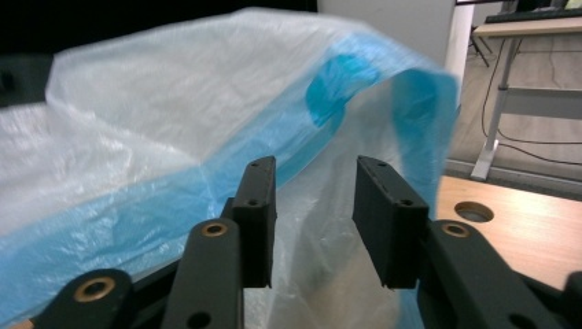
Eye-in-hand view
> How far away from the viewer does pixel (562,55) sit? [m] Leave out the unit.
3.31
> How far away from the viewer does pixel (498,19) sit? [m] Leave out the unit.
1.32
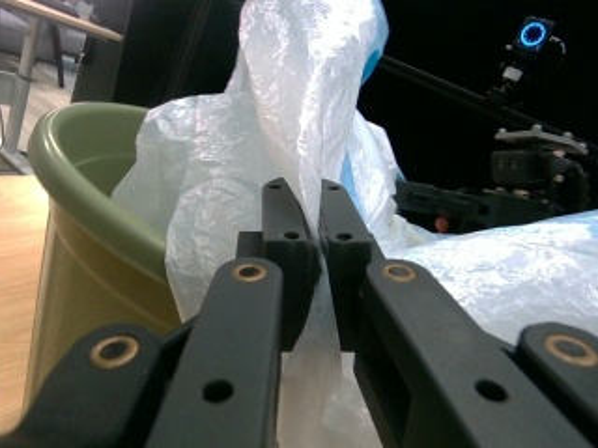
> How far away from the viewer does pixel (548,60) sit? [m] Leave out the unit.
1.07
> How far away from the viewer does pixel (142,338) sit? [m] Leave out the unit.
0.06
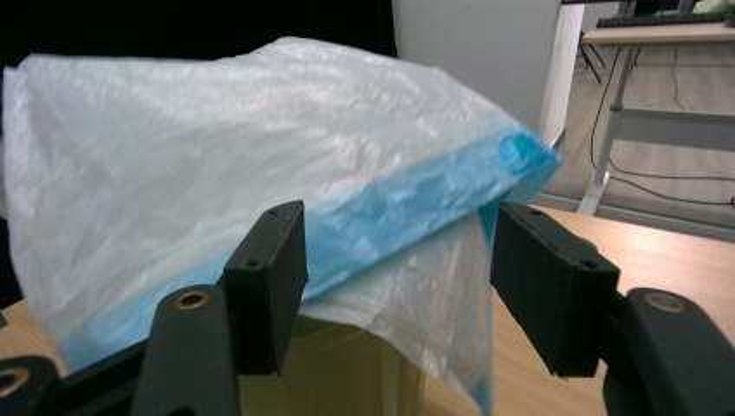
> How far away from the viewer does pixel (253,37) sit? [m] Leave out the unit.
1.41
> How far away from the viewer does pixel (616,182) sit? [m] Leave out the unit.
1.83
